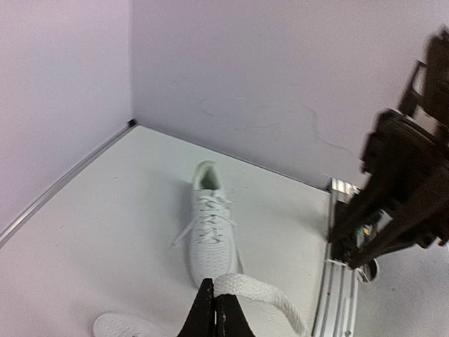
You're trying to reach the shoe near (211, 235). Move left or right?
Left.
Given the gripper's current pointing direction, how far ahead of the fingertips is the shoe near (211, 235)? I need it in meters.
Around 0.282 metres.
